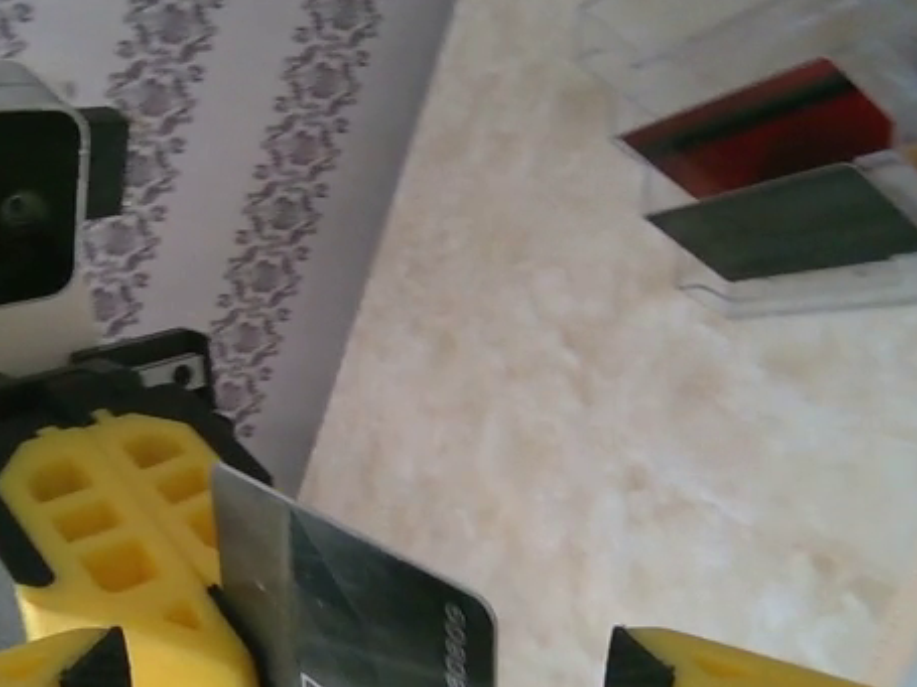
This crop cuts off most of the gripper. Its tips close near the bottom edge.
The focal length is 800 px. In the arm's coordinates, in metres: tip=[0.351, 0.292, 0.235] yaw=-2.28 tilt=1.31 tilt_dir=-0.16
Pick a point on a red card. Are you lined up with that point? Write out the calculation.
Red card: at (758, 129)
Going straight down, the gripper lands at: (386, 668)
Offset right in the image ≈ -0.020 m (as if seen from straight overhead; perspective puts the point's pixel right of the landing spot)
Offset up in the image ≈ 0.183 m
Image right, in the arm's axes = (cos(yaw), sin(yaw)) = (cos(-2.28), sin(-2.28)) = (-0.651, -0.759)
Image up, in the arm's axes = (-sin(yaw), cos(yaw)) = (0.759, -0.651)
Move = offset right * image right + offset up * image up = -0.020 * (-0.651, -0.759) + 0.183 * (0.759, -0.651) = (0.152, -0.104) m
New position = tip + move = (0.351, 0.292) + (0.152, -0.104) = (0.503, 0.188) m
Distance to move = sqrt(0.152^2 + (-0.104)^2) = 0.184 m
Lined up (within 0.02 m)? 0.184 >= 0.02, so no
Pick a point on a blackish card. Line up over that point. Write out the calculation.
Blackish card: at (799, 220)
Going straight down, the gripper lands at: (386, 668)
Offset right in the image ≈ -0.032 m (as if seen from straight overhead; perspective puts the point's pixel right of the landing spot)
Offset up in the image ≈ 0.163 m
Image right, in the arm's axes = (cos(yaw), sin(yaw)) = (cos(-2.28), sin(-2.28)) = (-0.651, -0.759)
Image up, in the arm's axes = (-sin(yaw), cos(yaw)) = (0.759, -0.651)
Move = offset right * image right + offset up * image up = -0.032 * (-0.651, -0.759) + 0.163 * (0.759, -0.651) = (0.145, -0.082) m
New position = tip + move = (0.351, 0.292) + (0.145, -0.082) = (0.496, 0.210) m
Distance to move = sqrt(0.145^2 + (-0.082)^2) = 0.167 m
Lined up before the move (within 0.02 m)? 0.167 >= 0.02, so no
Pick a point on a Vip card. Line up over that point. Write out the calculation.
Vip card: at (365, 673)
Going straight down, the gripper lands at: (386, 668)
Offset right in the image ≈ -0.006 m
Offset up in the image ≈ 0.000 m
Image right, in the arm's axes = (cos(yaw), sin(yaw)) = (cos(-2.28), sin(-2.28)) = (-0.651, -0.759)
Image up, in the arm's axes = (-sin(yaw), cos(yaw)) = (0.759, -0.651)
Move = offset right * image right + offset up * image up = -0.006 * (-0.651, -0.759) + 0.000 * (0.759, -0.651) = (0.004, 0.005) m
New position = tip + move = (0.351, 0.292) + (0.004, 0.005) = (0.355, 0.297) m
Distance to move = sqrt(0.004^2 + 0.005^2) = 0.006 m
Lined up before the move (within 0.02 m)? 0.006 < 0.02, so yes
